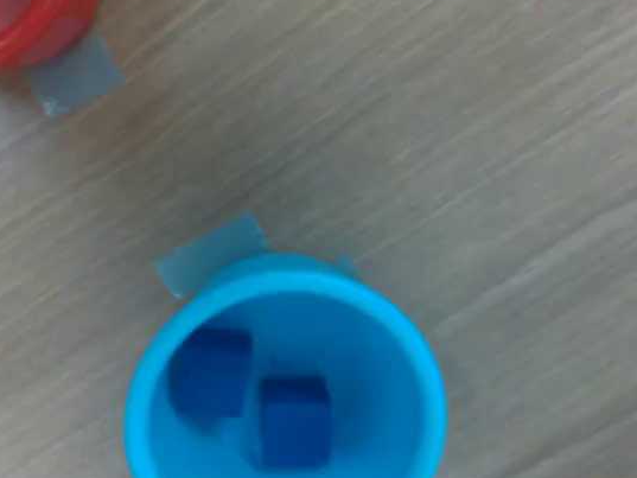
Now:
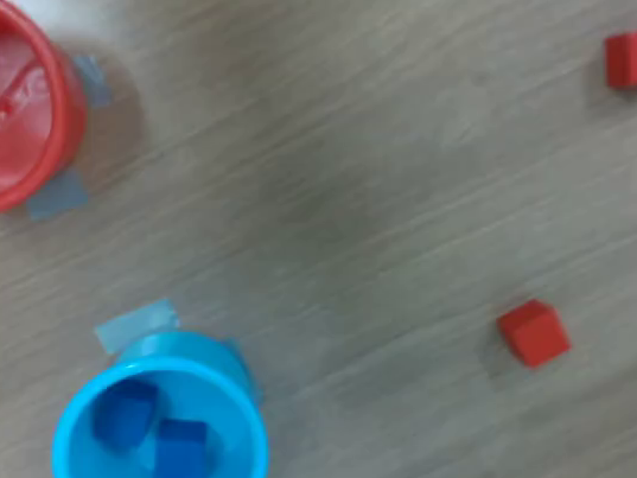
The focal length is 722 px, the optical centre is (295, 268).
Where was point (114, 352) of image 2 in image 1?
[184, 294]
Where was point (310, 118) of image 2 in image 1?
out of view
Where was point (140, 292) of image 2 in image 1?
[210, 206]
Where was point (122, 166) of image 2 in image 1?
[165, 22]
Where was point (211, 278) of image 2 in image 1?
[306, 174]
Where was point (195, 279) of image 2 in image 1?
[284, 178]
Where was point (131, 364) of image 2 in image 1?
[223, 291]
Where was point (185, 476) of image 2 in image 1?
[307, 453]
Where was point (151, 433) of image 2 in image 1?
[249, 396]
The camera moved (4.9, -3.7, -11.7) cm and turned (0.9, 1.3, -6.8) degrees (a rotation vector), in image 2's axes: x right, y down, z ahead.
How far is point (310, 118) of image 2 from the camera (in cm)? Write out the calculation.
In image 1: out of view, so can't triangulate
Estimated depth: about 38.5 cm
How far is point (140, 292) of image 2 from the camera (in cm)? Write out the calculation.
In image 1: (210, 206)
Lens distortion: small
Without the rotation = (210, 206) rotated by (-0.9, -1.3, 6.8) degrees = (201, 207)
Disparity in y = 207 - 292 = -85 px
Pixels from centre = 207 - 268 = -61 px
Depth = (focal length * move down - pixels from centre * move ahead) / disparity = (722 * (-3.7) - (-61) * (-11.7)) / (-85) = (-2671.4 - 713.7) / (-85) = -3385.1 / (-85) = 39.8 cm
